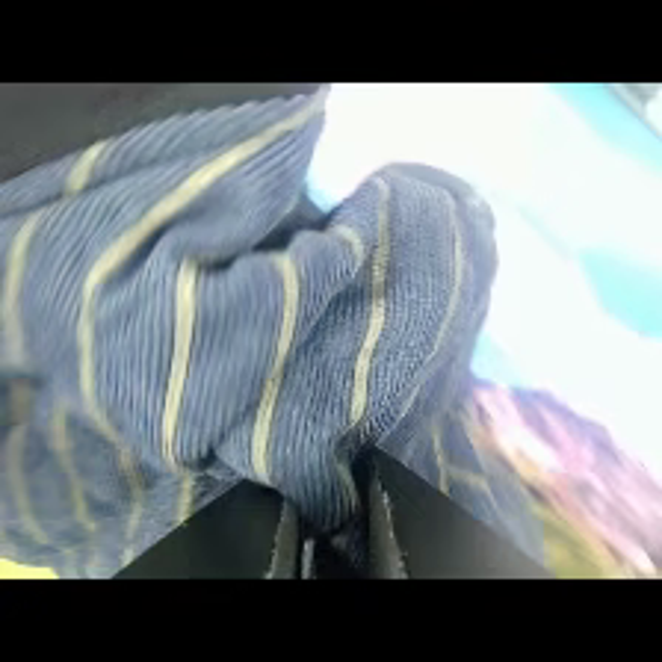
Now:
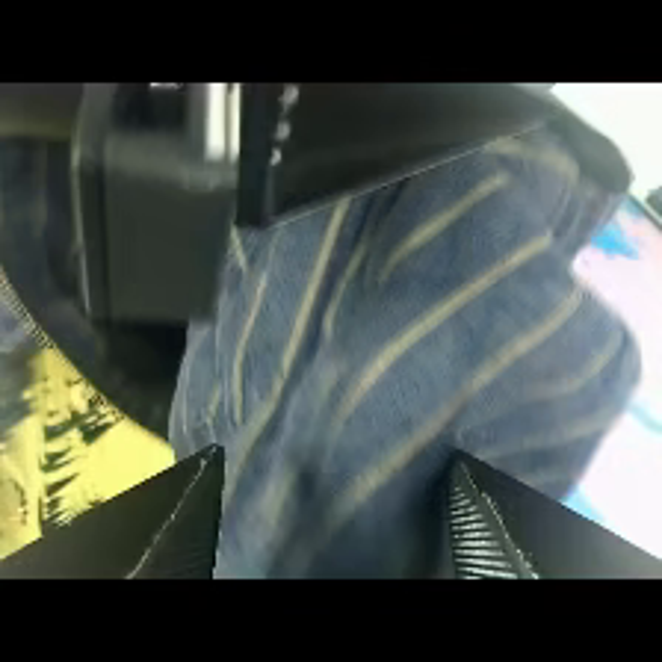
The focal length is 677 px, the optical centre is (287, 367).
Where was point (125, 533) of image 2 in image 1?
on the gripper
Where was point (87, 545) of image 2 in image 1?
on the gripper
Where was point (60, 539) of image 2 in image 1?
on the gripper
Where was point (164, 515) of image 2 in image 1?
on the gripper
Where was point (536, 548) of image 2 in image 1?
on the gripper
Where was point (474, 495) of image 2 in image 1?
on the gripper
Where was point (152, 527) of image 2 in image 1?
on the gripper
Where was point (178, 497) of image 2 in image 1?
on the gripper
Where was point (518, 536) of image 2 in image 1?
on the gripper
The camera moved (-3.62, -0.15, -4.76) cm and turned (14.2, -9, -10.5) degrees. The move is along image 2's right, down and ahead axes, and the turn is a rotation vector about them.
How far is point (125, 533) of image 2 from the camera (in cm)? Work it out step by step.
In image 1: it moves with the camera, so can't triangulate
Depth by eye ≈ 11.7 cm
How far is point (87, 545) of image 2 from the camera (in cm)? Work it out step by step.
In image 1: it moves with the camera, so can't triangulate
Depth by eye ≈ 11.2 cm
